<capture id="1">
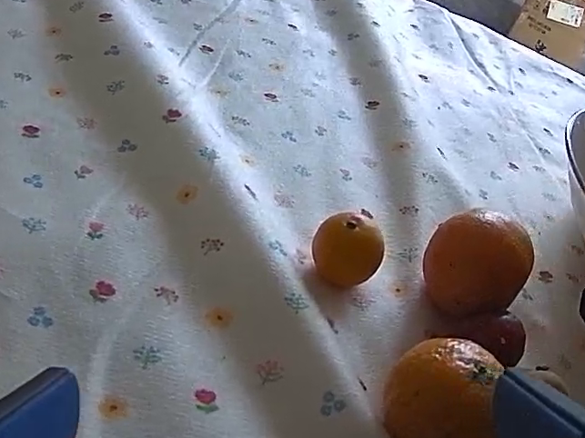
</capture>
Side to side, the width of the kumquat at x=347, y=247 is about 25 mm.
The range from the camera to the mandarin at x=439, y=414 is 177 mm.
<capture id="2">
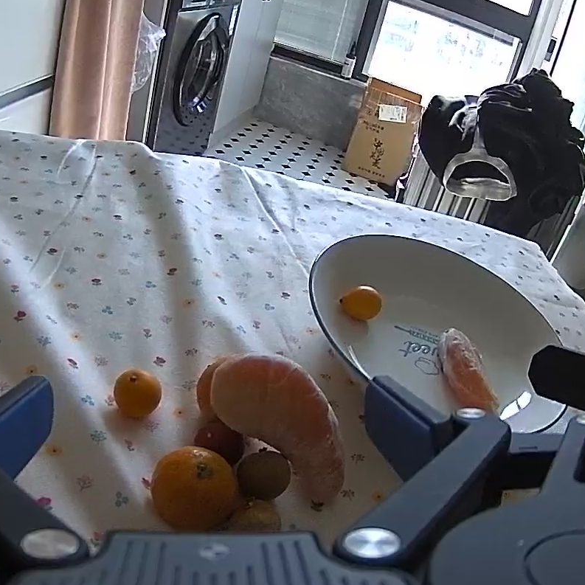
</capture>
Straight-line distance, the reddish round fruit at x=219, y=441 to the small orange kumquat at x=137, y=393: 50 mm.
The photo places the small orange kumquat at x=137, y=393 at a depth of 273 mm.
